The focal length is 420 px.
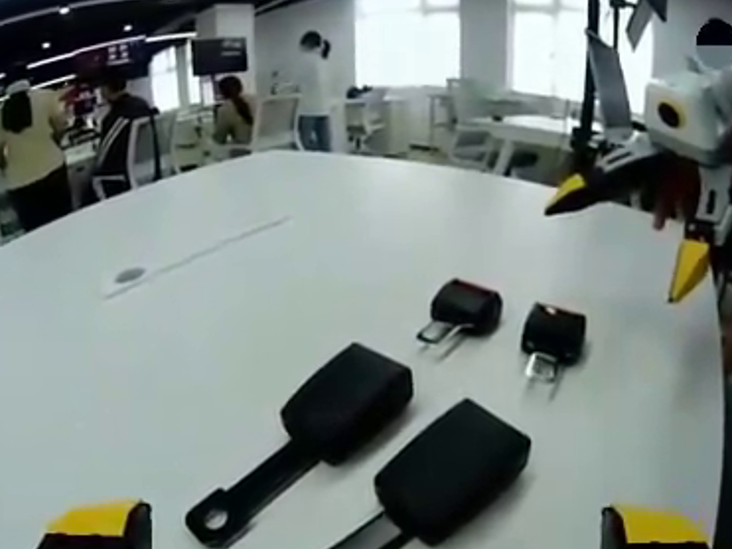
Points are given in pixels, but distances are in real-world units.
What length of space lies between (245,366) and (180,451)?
0.09 meters

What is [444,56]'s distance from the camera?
424.9 centimetres

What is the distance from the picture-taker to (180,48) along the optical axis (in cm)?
532.6

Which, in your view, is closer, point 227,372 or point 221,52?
point 227,372

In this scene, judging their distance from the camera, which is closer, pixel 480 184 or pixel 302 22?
pixel 480 184

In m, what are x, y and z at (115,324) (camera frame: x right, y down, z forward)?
(-0.259, 0.048, 0.373)

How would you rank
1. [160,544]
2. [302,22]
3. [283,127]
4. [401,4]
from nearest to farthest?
[160,544]
[283,127]
[401,4]
[302,22]

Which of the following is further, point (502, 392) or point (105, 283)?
point (105, 283)

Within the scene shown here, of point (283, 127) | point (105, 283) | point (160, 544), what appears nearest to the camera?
point (160, 544)

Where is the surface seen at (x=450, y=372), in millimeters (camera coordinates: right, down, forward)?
(63, 72, 300)

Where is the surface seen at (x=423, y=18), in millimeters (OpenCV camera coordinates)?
(663, -3026, 4229)

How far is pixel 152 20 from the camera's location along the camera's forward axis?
4885mm

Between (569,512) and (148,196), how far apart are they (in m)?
0.93

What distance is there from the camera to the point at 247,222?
616 mm

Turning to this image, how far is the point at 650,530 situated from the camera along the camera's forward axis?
0.07 metres

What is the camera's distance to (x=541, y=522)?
18.4 centimetres

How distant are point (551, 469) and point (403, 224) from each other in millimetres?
409

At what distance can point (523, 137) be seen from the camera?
2.12 metres

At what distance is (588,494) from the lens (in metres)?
0.19

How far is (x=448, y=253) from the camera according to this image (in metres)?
0.49

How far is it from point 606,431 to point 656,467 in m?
0.04

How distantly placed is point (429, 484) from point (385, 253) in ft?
1.08

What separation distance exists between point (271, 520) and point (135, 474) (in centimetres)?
10.0
